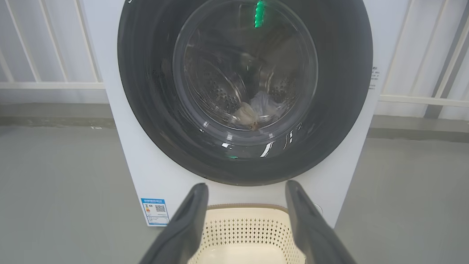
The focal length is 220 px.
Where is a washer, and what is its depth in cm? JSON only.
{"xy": [243, 72], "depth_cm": 48.8}
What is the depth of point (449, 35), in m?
1.175
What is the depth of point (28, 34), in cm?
100.4
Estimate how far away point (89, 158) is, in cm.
95.3
